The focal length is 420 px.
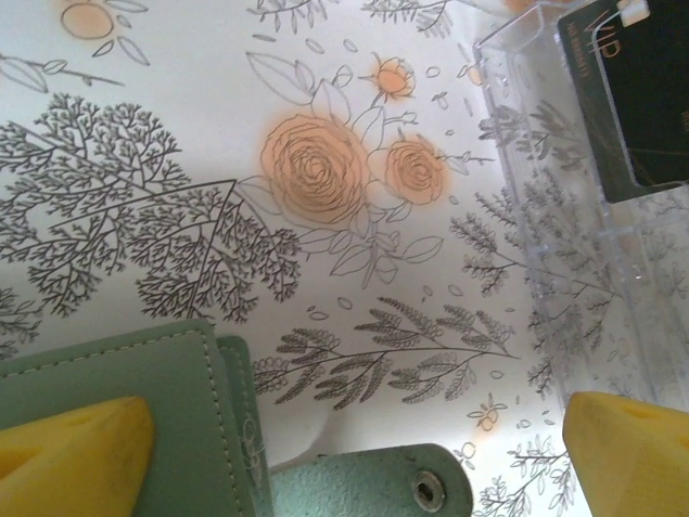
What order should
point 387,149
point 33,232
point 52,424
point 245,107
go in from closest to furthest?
point 52,424 → point 33,232 → point 245,107 → point 387,149

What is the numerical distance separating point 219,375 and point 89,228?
0.052m

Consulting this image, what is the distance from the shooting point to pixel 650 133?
160 mm

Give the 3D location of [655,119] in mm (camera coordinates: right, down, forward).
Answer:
(119, -53, 159)

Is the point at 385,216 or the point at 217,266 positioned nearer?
the point at 217,266

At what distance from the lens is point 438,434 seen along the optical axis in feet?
0.480

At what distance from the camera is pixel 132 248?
114mm

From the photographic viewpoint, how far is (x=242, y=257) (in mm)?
127

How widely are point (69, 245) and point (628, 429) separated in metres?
0.129

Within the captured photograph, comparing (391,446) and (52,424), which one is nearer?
(52,424)

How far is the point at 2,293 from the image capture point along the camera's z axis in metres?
0.100

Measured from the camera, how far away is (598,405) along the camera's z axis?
0.265ft

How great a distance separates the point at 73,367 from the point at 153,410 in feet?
0.066

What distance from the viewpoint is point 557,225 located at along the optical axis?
0.642 feet

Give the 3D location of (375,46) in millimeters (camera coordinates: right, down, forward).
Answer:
(13, -85, 167)

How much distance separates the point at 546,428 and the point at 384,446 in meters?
0.077

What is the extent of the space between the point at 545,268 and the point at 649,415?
0.390 feet

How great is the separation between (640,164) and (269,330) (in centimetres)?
15.6

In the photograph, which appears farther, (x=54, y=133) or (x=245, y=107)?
(x=245, y=107)

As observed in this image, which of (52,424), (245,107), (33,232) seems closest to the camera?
(52,424)

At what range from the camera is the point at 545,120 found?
0.192m

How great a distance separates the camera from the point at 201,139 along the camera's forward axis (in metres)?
0.128

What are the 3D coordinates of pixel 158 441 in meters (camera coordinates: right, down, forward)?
(-0.043, 0.042, 0.096)
